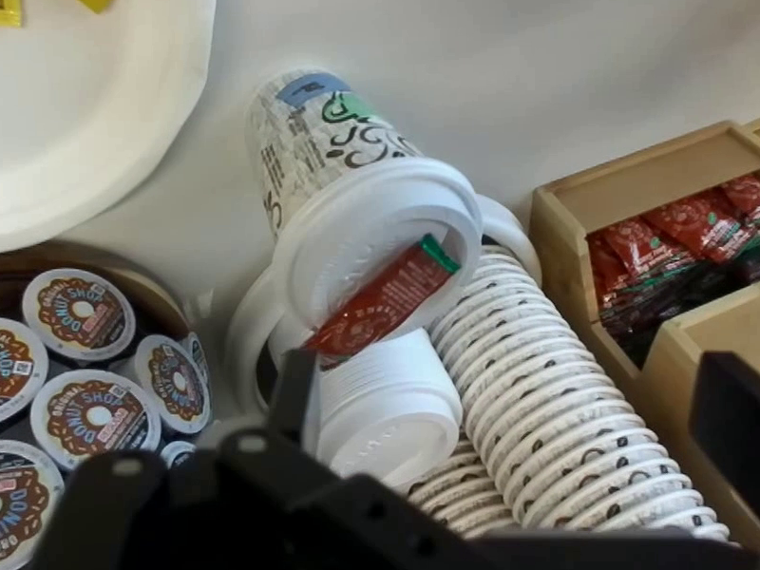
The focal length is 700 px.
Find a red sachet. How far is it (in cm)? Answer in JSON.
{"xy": [698, 222], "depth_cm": 45.6}
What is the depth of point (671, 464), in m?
0.356
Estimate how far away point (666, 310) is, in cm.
48.6
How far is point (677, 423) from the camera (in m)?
0.404
